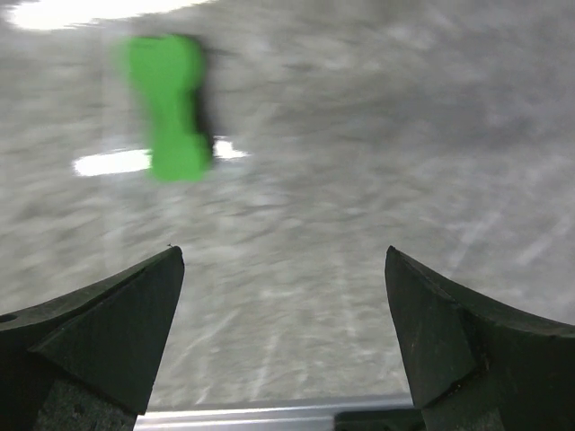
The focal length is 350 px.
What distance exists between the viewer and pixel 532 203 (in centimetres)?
21.8

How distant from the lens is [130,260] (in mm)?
248

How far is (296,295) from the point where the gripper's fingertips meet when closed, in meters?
0.12

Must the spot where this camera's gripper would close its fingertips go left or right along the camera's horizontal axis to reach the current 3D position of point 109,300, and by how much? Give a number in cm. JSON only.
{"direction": "left", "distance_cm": 4.3}

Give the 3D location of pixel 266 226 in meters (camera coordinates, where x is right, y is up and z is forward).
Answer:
(-0.018, -0.008, 0.231)

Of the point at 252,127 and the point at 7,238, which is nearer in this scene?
the point at 252,127

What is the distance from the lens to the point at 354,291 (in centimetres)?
25.6

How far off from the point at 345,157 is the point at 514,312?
138mm

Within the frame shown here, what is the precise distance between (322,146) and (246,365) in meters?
0.20

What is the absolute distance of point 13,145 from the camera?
0.679 feet

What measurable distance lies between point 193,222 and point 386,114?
0.14 m

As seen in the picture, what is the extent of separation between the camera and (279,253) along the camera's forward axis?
0.24 m

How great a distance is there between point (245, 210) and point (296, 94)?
0.257 ft

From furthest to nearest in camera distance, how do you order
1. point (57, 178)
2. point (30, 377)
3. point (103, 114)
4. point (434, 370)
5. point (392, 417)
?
point (392, 417), point (57, 178), point (103, 114), point (434, 370), point (30, 377)

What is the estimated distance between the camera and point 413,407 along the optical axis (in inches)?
12.74

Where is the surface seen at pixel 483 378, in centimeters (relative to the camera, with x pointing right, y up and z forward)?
(3.8, -3.3, 7.1)

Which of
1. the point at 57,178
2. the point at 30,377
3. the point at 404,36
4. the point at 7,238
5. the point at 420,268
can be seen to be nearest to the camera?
the point at 30,377

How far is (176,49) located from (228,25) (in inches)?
1.18

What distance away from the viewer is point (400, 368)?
0.30 meters

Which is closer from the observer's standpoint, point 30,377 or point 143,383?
point 30,377

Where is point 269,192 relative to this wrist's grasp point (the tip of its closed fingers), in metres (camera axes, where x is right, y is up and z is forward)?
(-0.010, 0.032, 0.069)

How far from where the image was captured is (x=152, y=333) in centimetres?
11.9

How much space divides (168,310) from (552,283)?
26.0 cm

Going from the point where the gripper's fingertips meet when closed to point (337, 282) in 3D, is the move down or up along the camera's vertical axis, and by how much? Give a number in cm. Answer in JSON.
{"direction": "down", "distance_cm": 3.1}

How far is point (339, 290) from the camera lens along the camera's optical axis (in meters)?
0.26

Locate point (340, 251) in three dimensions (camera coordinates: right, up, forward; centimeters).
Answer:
(3.1, -2.6, 23.9)

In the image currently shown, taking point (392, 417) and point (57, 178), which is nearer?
point (57, 178)
